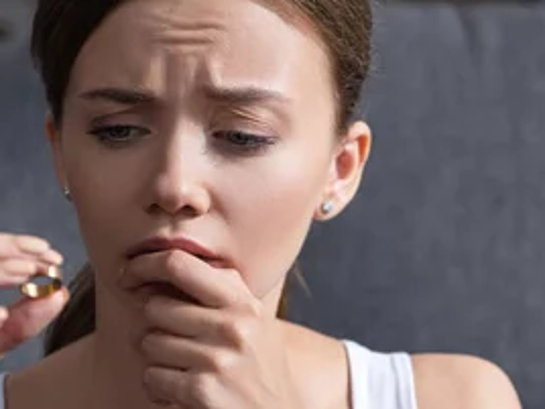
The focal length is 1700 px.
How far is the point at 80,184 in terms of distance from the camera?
3.80ft

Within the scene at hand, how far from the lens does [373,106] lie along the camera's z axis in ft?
6.32

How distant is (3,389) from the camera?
1365mm

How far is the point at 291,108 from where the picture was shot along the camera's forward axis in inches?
46.6

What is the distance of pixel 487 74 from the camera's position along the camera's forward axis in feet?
6.47

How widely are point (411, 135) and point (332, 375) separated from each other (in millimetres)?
581

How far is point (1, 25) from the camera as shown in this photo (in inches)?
223

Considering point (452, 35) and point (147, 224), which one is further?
point (452, 35)

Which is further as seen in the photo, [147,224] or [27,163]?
[27,163]

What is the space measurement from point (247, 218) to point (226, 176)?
0.03m

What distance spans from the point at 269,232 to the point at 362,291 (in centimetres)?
68

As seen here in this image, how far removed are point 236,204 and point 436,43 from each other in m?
0.89

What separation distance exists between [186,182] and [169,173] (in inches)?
0.5

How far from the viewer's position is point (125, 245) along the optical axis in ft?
3.74

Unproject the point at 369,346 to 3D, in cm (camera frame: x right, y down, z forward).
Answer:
(10, 15, 183)

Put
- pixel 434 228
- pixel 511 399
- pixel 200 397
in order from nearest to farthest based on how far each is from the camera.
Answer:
pixel 200 397 → pixel 511 399 → pixel 434 228

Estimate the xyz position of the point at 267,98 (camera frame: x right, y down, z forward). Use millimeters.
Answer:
(-3, -72, 1166)

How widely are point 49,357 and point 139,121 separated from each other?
0.33 metres

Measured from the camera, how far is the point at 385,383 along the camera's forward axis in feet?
4.54

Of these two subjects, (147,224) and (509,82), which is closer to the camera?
(147,224)

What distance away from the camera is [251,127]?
45.4 inches

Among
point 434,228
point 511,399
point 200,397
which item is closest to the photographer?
point 200,397

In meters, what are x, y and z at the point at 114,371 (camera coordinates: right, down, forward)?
(-0.12, 0.13, 1.33)
